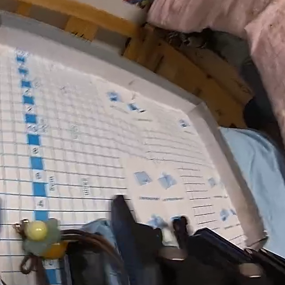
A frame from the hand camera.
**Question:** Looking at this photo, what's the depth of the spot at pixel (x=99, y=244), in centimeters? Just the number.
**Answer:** 13.7

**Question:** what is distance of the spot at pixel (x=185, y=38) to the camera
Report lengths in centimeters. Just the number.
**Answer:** 87.0

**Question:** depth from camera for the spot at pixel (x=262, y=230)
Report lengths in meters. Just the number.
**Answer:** 0.345

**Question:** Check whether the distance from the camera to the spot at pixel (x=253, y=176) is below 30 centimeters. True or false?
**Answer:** False

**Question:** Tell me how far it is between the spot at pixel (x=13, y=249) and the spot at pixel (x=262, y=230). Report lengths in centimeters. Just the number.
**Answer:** 32.9

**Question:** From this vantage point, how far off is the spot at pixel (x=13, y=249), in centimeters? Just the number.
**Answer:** 13.3

